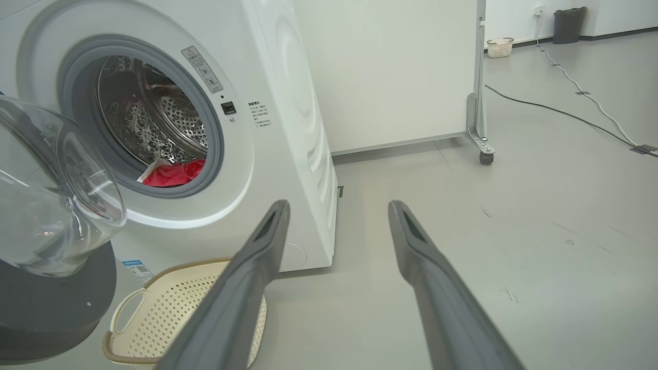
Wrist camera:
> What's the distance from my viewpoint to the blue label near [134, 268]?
About 68.0 centimetres.
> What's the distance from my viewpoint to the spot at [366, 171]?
About 102.7 centimetres.
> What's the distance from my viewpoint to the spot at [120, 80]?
About 59.2 centimetres.
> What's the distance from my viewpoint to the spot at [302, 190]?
About 50.8 centimetres.
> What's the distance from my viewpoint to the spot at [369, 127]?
About 101.7 centimetres.
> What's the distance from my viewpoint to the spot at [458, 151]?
About 100.5 centimetres.
